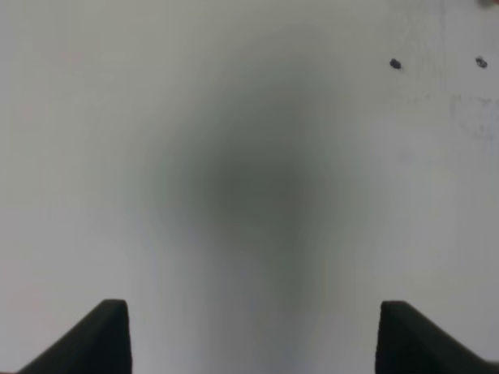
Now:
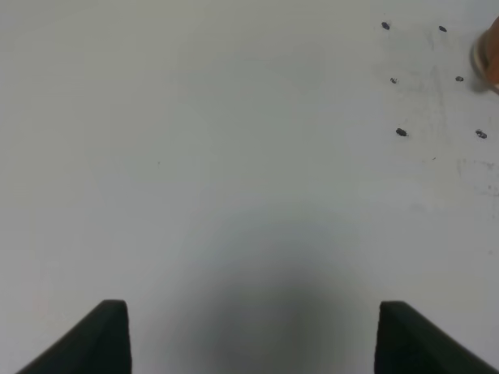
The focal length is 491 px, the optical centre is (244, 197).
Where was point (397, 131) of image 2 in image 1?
[391, 62]
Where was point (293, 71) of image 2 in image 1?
out of view
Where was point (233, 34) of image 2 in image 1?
out of view
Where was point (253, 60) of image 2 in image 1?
out of view
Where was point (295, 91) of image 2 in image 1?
[279, 17]
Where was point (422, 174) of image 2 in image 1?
[413, 116]
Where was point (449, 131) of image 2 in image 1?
[447, 59]
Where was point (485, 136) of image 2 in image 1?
[485, 65]
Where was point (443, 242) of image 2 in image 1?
[427, 193]
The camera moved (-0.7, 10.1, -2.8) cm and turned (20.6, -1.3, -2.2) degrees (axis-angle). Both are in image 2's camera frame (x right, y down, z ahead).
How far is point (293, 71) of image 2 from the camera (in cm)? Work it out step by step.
In image 1: out of view, so can't triangulate
Depth by eye ≈ 45.7 cm
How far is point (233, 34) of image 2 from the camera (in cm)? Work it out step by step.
In image 1: out of view, so can't triangulate
Depth by eye ≈ 47.6 cm
